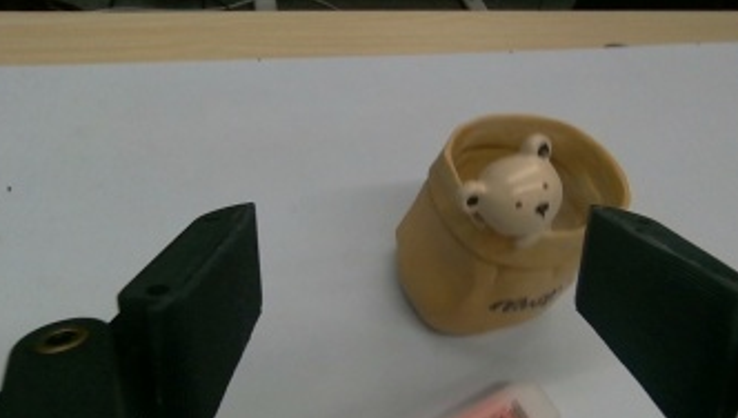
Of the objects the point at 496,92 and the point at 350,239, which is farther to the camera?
the point at 496,92

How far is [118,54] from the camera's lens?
0.345 m

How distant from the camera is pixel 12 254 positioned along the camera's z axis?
22.0cm

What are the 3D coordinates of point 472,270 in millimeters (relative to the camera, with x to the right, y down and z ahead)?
(40, 24, 183)

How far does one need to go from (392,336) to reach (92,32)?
1.017 feet

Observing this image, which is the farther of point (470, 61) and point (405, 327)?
point (470, 61)

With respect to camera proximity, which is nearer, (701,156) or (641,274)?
(641,274)

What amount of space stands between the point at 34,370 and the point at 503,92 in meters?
0.339

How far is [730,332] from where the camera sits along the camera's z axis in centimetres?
6.9

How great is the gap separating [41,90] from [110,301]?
6.05 inches

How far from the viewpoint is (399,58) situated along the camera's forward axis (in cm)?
36.0

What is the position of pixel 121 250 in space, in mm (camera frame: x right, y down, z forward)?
(-115, 19, 228)

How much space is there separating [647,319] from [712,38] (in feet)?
1.847

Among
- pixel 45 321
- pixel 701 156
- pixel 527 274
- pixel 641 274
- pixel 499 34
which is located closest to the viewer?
pixel 641 274

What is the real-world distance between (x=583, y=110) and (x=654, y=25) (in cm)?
24.3

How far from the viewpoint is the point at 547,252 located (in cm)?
17.3

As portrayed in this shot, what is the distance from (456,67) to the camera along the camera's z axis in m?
0.363

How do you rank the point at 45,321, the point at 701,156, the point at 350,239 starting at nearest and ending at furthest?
the point at 45,321, the point at 350,239, the point at 701,156

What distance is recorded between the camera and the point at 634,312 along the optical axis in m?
0.088

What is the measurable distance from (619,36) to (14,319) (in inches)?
20.77

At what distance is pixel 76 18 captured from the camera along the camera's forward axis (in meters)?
0.363

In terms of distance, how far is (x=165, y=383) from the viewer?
71mm

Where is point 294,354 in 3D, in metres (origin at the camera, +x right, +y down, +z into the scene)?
(-0.032, 0.063, 0.207)
